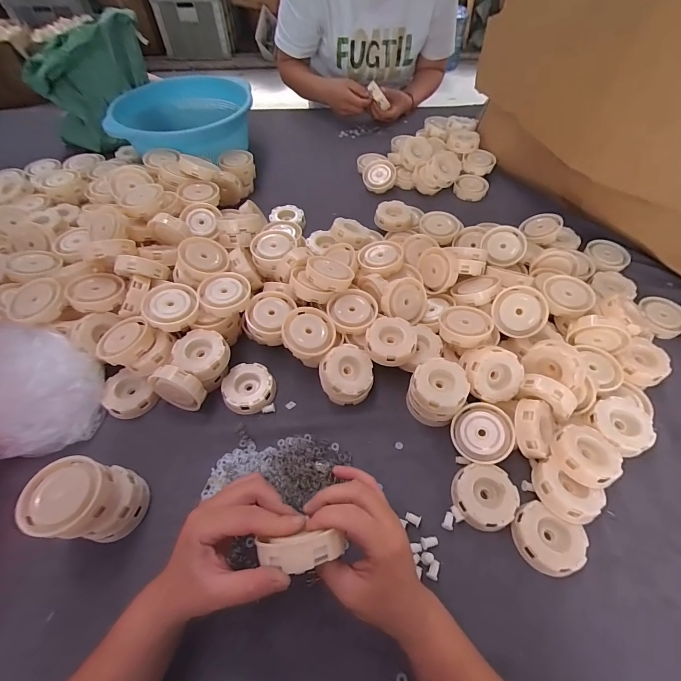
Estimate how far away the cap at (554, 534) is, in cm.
36.3
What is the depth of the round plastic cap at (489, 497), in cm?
38.9
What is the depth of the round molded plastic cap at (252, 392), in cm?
46.6
